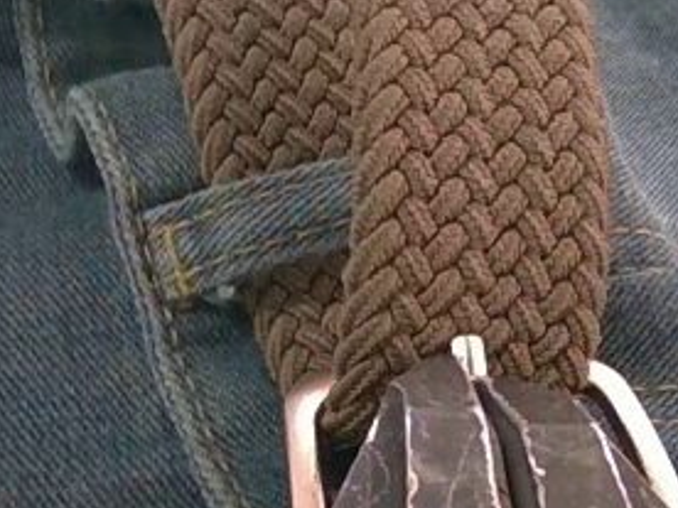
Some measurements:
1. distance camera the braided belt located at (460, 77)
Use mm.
108 millimeters.
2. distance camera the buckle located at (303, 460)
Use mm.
101 millimeters.
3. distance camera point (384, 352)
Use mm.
99 millimeters.
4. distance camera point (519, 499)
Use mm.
69 millimeters.
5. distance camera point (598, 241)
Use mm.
105 millimeters.
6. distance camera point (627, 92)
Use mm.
170 millimeters.
